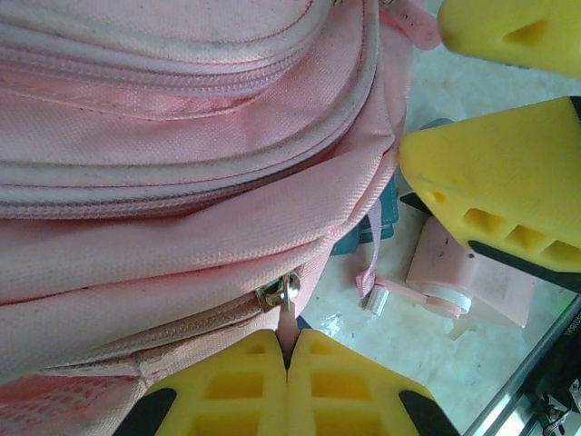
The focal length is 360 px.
Q: What depth would a depth sensor at the camera report for the surface at (117, 110)? (Unit: mm)
A: Maybe 81 millimeters.
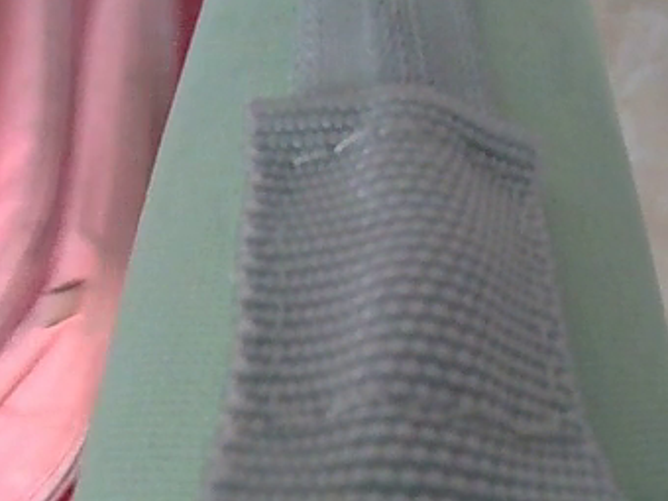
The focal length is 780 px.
Q: What depth would a depth sensor at the camera report for the surface at (97, 18)? (Unit: mm)
A: Maybe 300 millimeters.
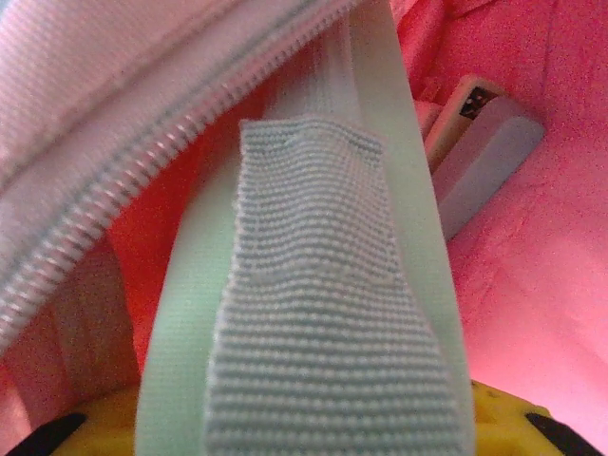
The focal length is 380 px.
Q: What depth would a depth sensor at the camera report for the surface at (205, 183)? (Unit: mm)
A: Maybe 71 millimeters.
